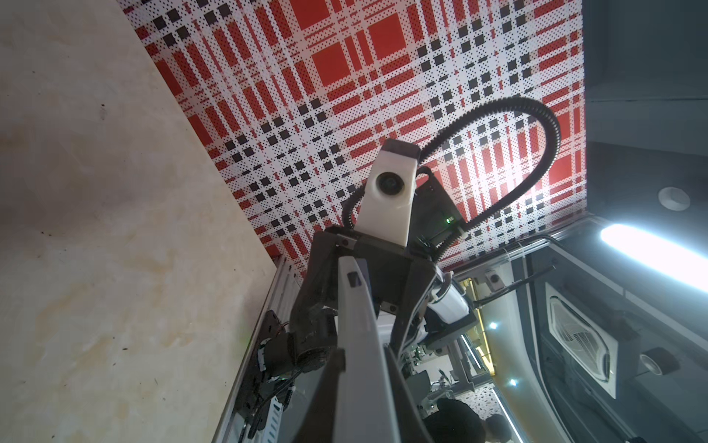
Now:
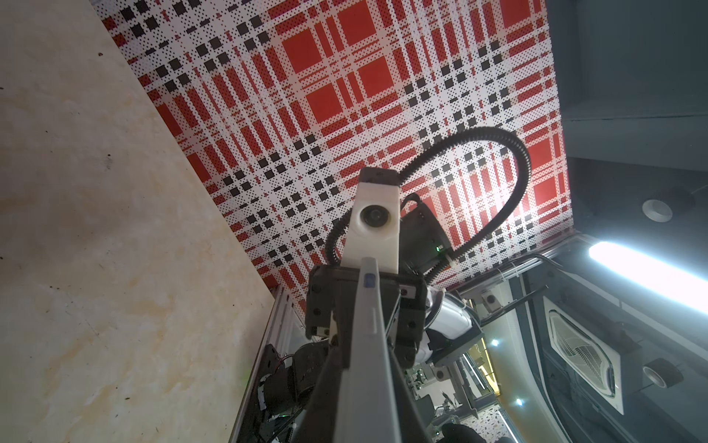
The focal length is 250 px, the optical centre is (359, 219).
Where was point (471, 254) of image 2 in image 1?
[478, 232]
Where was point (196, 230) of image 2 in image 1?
[196, 192]
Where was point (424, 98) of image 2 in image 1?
[438, 62]
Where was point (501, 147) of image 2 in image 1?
[517, 120]
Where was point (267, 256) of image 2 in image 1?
[270, 225]
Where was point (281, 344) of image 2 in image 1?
[282, 310]
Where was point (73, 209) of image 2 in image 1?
[65, 156]
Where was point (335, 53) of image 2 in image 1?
[344, 8]
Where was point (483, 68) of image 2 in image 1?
[505, 30]
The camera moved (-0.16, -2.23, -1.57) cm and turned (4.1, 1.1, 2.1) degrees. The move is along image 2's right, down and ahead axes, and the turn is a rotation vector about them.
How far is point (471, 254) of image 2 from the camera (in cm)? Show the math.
Same point in image 1: (478, 232)
Lens distortion: small
Corrected for the turn = (478, 232) rotated by (-4.1, -1.1, -2.1) degrees = (474, 246)
Parallax in y = 246 - 254 = -8 px, too small to triangulate
Depth by eye ≈ 79.1 cm
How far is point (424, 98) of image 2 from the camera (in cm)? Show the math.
Same point in image 1: (438, 62)
Lens distortion: small, but non-square pixels can throw off triangulation
Depth by eye ≈ 63.8 cm
